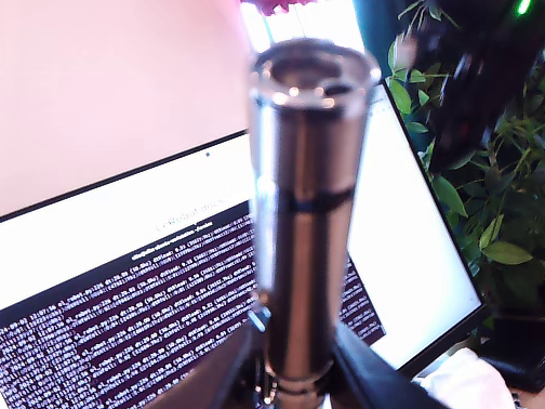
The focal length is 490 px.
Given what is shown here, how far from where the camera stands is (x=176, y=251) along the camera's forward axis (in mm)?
457

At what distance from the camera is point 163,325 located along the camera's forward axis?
1.443 ft

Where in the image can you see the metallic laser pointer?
(308, 231)

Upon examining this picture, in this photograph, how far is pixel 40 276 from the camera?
403 mm

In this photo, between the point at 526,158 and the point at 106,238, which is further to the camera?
the point at 526,158

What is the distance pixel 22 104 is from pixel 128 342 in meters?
0.230

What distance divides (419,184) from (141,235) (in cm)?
34.7

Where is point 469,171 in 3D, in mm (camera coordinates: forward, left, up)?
(756, -304, 51)

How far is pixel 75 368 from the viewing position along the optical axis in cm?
40.2

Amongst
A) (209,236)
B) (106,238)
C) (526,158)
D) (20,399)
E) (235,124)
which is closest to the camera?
(20,399)

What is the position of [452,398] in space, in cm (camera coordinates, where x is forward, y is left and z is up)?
(59.1, -22.1, -23.9)

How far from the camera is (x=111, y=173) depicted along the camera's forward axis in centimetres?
45.7

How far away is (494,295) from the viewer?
2.340 ft

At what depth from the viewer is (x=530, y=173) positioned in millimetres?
678

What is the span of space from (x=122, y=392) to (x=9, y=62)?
307mm

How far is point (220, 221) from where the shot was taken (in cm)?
48.2

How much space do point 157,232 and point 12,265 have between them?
0.391ft

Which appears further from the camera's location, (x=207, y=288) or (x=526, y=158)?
(x=526, y=158)
